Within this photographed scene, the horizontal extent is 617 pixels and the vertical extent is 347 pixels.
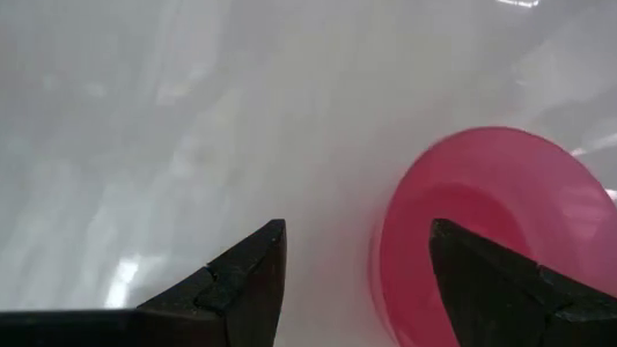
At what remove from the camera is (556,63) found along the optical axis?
250 mm

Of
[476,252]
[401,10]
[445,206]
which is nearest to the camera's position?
[476,252]

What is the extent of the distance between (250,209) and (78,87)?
0.100 m

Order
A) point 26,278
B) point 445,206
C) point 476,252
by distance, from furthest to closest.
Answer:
point 445,206 → point 26,278 → point 476,252

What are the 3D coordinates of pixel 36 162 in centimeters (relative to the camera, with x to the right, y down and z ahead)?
(-11.9, -0.5, 16.8)

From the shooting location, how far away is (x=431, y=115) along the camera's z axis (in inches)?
8.53

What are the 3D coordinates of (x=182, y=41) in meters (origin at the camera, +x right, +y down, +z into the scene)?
(-0.066, -0.069, 0.198)

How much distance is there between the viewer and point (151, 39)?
0.194 m

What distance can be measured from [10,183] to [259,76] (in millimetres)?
121

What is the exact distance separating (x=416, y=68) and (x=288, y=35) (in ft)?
0.258

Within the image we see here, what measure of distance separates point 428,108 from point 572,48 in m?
0.135

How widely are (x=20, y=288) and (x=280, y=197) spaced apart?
113mm

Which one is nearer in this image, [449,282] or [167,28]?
[449,282]

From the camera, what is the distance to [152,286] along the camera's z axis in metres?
0.165

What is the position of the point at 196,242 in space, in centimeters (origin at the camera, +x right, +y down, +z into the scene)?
(-5.1, 3.1, 17.3)

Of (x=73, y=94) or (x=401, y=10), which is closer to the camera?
(x=73, y=94)

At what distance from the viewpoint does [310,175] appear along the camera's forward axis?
193 mm

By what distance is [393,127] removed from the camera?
209 mm

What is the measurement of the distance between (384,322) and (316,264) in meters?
0.042

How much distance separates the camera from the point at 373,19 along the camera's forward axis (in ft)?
0.744

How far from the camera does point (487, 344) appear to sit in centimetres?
7.6

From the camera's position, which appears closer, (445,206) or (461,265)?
(461,265)

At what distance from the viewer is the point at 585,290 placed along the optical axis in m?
0.062
